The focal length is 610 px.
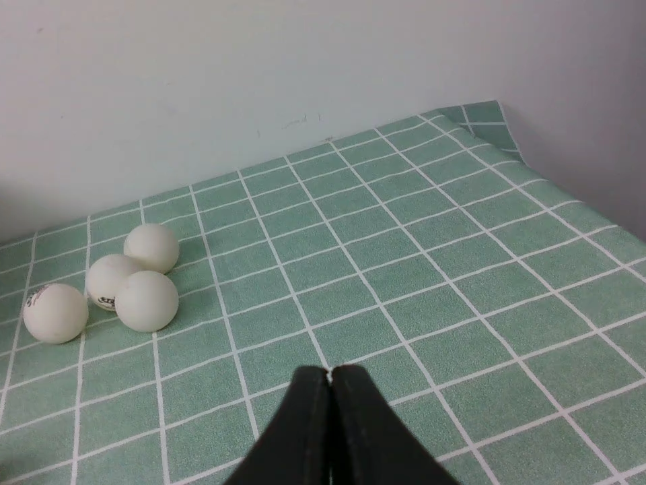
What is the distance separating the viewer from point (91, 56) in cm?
51.4

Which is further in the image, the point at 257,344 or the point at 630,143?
the point at 630,143

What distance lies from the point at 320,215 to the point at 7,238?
300mm

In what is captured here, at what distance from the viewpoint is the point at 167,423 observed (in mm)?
335

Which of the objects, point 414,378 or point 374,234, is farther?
point 374,234

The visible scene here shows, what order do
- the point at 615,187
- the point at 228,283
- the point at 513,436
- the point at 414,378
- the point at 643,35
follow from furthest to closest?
the point at 615,187 > the point at 643,35 > the point at 228,283 > the point at 414,378 > the point at 513,436

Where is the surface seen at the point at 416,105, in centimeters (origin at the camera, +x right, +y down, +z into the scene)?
(9.6, -14.1, 63.2)

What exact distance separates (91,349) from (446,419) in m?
0.239

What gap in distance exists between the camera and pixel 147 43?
52.3 cm

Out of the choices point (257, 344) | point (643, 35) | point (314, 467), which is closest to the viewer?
point (314, 467)

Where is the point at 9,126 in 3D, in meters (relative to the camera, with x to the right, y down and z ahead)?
(-0.267, -0.099, 0.519)

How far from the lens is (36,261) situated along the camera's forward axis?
52.0 cm

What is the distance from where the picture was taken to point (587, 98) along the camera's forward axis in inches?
27.33

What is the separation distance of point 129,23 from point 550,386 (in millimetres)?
426

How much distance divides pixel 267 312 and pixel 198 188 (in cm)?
22.4

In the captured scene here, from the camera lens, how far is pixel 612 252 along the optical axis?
387 mm

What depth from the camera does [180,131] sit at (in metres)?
0.568

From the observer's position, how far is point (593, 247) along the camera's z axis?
39.5 cm

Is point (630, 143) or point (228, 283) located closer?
point (228, 283)

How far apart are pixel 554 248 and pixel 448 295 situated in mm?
80

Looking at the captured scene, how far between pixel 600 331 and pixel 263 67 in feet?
1.223

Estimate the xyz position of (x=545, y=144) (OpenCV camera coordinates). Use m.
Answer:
(0.254, -0.112, 0.708)

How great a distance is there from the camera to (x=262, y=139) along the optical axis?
1.959ft
